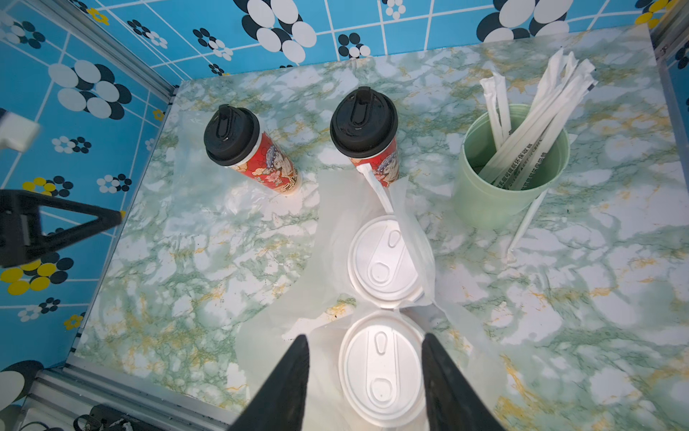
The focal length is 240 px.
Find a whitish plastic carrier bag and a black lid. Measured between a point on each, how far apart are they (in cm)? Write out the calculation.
Whitish plastic carrier bag: at (257, 353), depth ~ 41.8 cm
Black lid: at (364, 117), depth ~ 29.5 cm
Offset in the image plane ~ 38.6 cm
Depth offset = 41.8 - 29.5 = 12.3 cm
Distance = sqrt(offset in the image plane**2 + depth offset**2) = sqrt(38.6**2 + 12.3**2) = 40.5 cm
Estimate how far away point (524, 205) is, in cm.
29.6
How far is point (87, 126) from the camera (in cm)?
57.6
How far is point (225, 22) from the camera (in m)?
0.531
